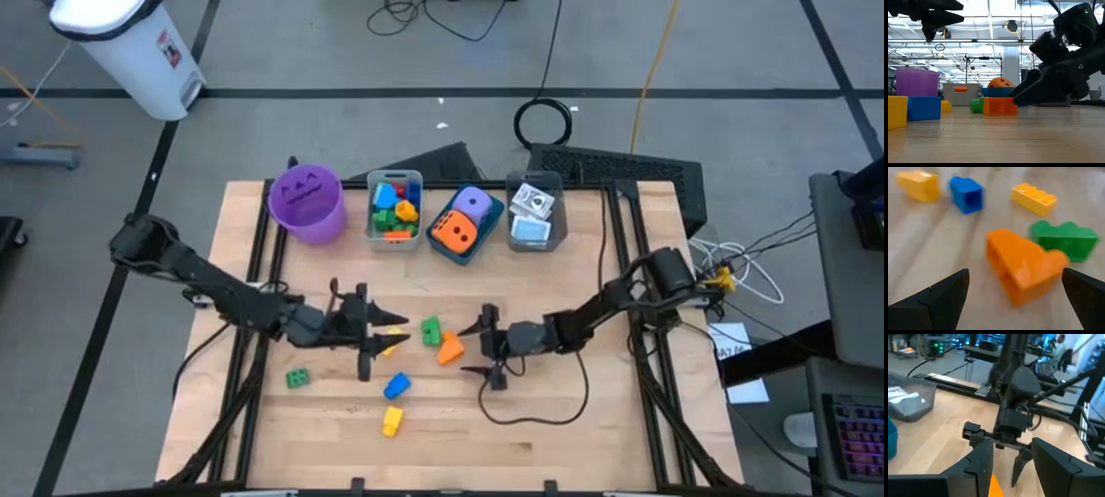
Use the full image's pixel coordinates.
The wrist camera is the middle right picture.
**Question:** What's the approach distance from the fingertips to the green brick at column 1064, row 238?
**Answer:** 3.9 centimeters.

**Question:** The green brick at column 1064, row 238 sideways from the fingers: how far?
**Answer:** Right: 5.0 centimeters.

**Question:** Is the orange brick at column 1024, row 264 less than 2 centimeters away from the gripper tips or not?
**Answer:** Yes.

